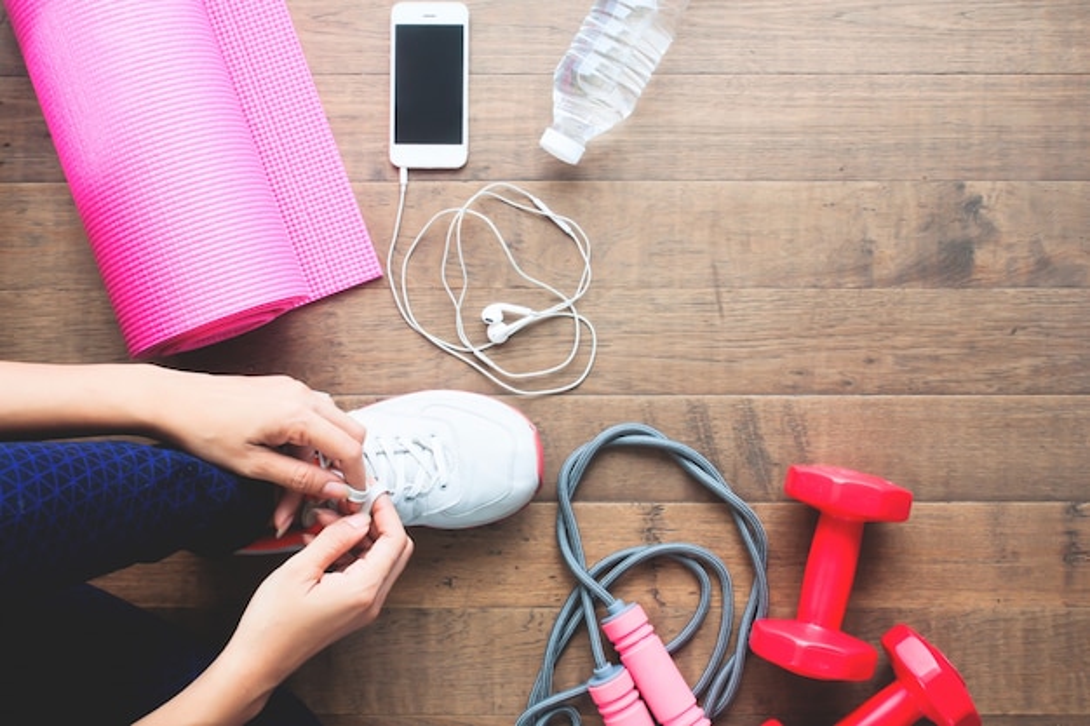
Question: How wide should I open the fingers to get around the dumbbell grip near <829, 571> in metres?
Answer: I'd estimate 0.035 metres.

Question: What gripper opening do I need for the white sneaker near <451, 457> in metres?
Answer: That'd be about 0.102 metres.

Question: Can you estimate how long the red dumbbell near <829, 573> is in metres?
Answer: Roughly 0.151 metres at its longest.

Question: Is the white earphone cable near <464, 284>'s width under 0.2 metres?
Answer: yes

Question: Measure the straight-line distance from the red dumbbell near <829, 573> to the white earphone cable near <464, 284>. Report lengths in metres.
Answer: Just about 0.351 metres.

